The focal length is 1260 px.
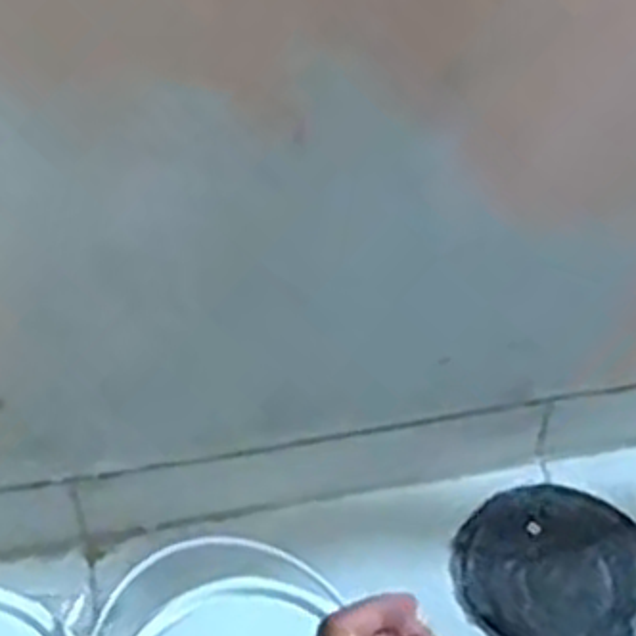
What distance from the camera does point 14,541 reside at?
40.80 inches

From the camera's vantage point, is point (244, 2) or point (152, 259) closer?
point (244, 2)

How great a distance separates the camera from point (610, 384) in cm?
107.1

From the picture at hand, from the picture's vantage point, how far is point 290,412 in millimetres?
1003

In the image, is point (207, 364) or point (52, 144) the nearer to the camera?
point (52, 144)

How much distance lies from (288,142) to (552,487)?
477 millimetres

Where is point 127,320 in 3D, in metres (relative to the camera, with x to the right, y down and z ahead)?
(-0.130, 0.002, 0.862)

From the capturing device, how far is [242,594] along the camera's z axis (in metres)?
0.842

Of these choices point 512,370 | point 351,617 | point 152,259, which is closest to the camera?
point 351,617

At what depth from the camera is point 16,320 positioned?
84.0cm

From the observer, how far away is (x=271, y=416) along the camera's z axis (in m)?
1.002

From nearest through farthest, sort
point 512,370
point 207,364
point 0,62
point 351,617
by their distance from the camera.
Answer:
1. point 351,617
2. point 0,62
3. point 207,364
4. point 512,370

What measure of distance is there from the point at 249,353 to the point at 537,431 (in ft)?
1.055

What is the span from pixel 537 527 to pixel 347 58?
1.676 ft

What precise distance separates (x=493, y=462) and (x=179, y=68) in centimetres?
53.8

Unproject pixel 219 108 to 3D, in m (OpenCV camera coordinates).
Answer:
(-0.058, -0.124, 0.739)

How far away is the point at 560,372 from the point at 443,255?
20.1cm

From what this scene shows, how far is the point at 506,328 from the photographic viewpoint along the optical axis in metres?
0.986

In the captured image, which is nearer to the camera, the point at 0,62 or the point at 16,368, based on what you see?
the point at 0,62

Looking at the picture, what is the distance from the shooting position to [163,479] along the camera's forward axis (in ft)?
3.418

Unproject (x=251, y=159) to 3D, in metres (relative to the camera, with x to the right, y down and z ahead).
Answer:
(-0.041, -0.097, 0.774)

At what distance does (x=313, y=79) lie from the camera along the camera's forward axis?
73.4cm

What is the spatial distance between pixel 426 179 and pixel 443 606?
378 mm
